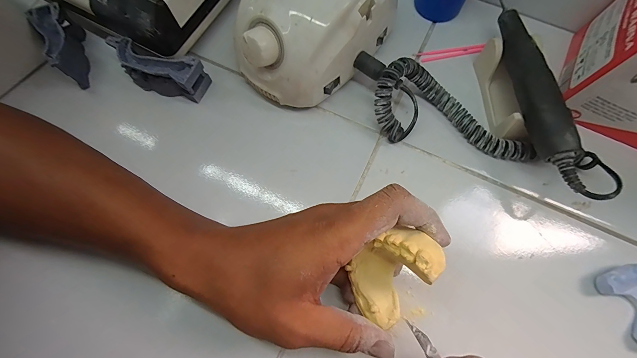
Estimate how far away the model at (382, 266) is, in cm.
18.7
